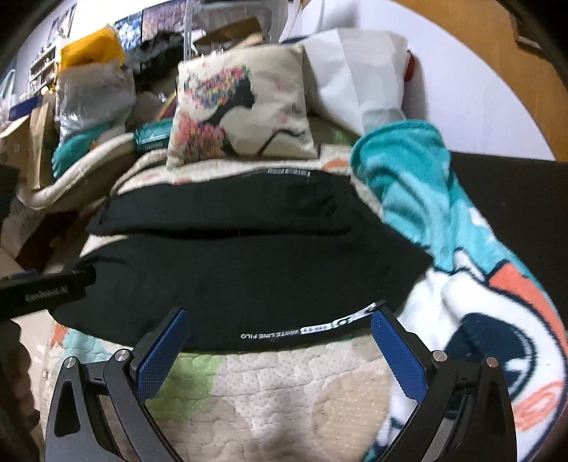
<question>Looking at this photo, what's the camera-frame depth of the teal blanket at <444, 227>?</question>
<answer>0.199 meters</answer>
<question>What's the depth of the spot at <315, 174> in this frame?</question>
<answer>0.376 meters</answer>
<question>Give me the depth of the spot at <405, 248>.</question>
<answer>0.226 meters</answer>
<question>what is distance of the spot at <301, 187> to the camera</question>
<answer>0.348 meters</answer>
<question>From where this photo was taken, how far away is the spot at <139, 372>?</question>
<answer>0.057 meters</answer>
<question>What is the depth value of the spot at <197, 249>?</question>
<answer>0.267 meters</answer>
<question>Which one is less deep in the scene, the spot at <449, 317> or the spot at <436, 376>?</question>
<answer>the spot at <436, 376></answer>
